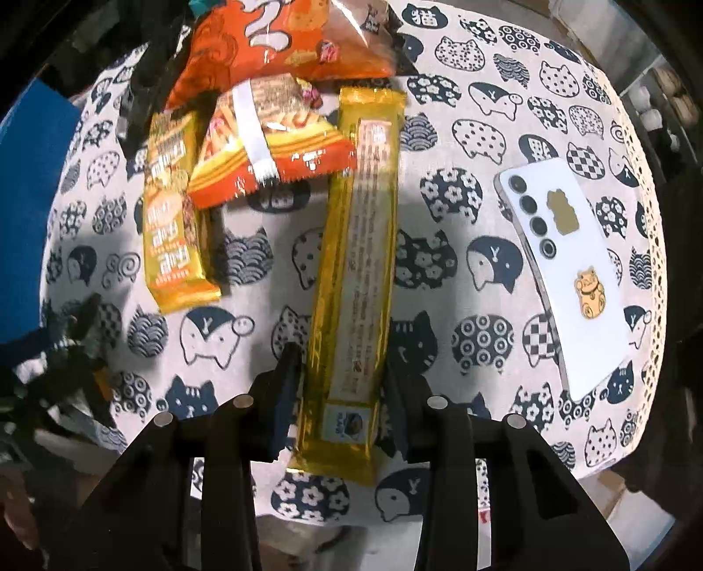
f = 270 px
<question>Scanning the photo from left to right, which object comes up first: the short bar at (175,211) or the long gold snack bar at (351,286)?</question>
<answer>the short bar</answer>
<question>If the short bar at (175,211) were exchanged with the phone, would the short bar at (175,211) have to travel rightward in the camera's view?</question>
<answer>yes</answer>
<question>If the phone tows the long gold snack bar at (351,286) behind it, which way is the pair heading in the image, right or left?</question>
<answer>right</answer>
